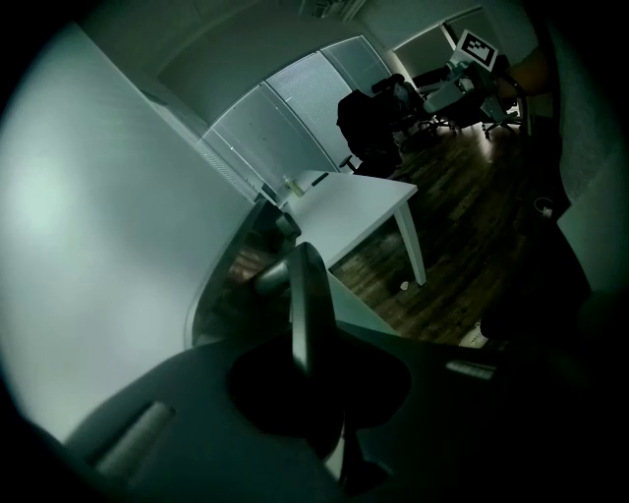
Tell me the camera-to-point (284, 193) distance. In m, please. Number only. 1.76
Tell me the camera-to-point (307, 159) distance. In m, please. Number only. 2.30
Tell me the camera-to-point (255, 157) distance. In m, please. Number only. 2.05
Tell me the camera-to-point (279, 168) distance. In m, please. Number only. 2.25
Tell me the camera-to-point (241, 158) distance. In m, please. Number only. 1.99
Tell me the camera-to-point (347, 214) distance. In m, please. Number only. 0.57
